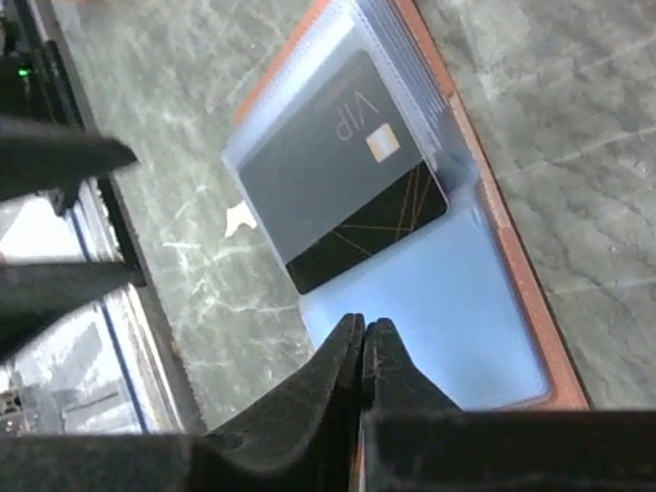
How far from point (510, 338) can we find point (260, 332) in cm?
15.5

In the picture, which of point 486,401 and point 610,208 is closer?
point 610,208

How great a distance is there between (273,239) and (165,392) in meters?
0.208

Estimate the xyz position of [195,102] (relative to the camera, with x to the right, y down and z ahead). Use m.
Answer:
(-0.065, -0.071, 0.311)

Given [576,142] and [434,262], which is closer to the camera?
[576,142]

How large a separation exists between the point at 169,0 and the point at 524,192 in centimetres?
23.5

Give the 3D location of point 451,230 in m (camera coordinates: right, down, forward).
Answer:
(0.035, -0.004, 0.168)

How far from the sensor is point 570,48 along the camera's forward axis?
0.478 feet

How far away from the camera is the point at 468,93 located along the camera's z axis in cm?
17.3

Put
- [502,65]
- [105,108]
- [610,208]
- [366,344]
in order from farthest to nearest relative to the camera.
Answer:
[105,108] > [502,65] > [610,208] > [366,344]

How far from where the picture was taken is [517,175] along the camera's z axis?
0.163m

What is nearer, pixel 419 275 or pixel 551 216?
pixel 551 216

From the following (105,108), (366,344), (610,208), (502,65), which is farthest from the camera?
(105,108)

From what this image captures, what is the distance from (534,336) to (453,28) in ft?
0.300

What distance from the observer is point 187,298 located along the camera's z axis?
0.351 metres

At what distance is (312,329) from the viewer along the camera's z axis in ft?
0.739

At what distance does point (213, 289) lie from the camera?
323 mm

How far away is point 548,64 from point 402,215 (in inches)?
2.35

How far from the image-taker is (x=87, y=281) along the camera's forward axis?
0.172 m

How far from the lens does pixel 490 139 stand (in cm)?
16.9

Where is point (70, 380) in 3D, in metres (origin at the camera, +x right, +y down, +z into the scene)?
(-0.244, 0.128, 0.602)

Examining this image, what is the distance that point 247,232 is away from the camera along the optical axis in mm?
286

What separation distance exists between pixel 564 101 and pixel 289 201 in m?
0.104
